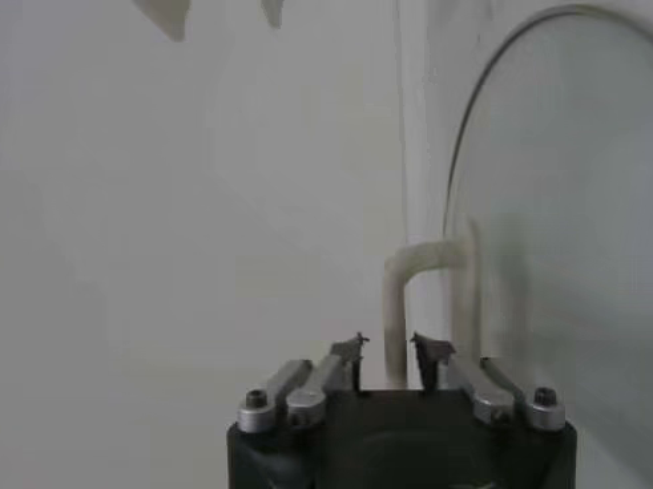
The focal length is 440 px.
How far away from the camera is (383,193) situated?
56.8 centimetres

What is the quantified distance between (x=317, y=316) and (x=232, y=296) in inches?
4.31

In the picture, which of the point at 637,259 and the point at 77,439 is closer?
the point at 637,259

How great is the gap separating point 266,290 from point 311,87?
0.874 feet

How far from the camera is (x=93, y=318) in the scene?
0.549 meters

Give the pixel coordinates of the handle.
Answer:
[399, 287]

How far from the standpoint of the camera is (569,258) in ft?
0.576

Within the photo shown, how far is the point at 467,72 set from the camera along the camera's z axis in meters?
0.303

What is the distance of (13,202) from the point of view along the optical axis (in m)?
0.551

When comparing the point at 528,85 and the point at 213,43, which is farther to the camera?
the point at 213,43

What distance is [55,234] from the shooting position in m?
0.553

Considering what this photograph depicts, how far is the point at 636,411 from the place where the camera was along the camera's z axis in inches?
5.43

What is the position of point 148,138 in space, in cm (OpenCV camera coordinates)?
(-21.9, -13.1, 56.1)

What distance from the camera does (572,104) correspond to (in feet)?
0.555

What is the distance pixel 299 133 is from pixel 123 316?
31.3cm

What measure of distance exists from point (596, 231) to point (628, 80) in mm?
54

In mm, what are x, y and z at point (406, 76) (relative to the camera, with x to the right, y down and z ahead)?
(96, -202, 518)

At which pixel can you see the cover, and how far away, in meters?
[601,267], 0.154 meters

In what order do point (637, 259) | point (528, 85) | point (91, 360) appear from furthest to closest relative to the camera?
point (91, 360) > point (528, 85) > point (637, 259)
